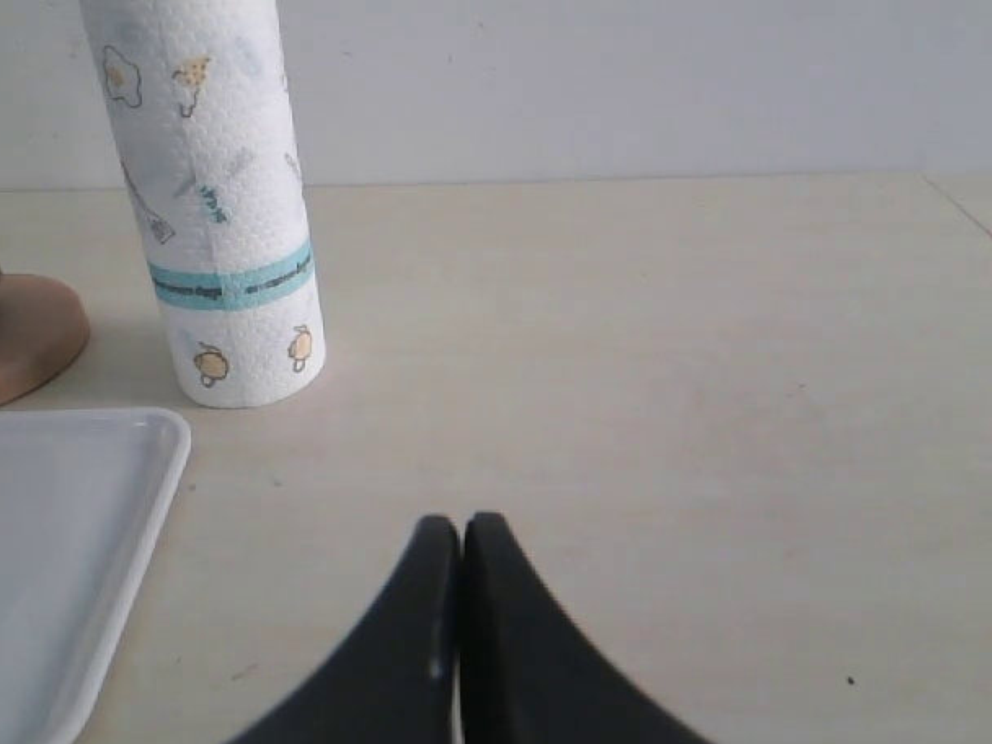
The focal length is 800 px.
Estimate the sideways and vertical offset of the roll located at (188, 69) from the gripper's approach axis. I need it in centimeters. Left: 11.1 centimeters, up: 6.7 centimeters.
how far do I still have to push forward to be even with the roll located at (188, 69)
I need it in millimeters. Roughly 254 millimeters.
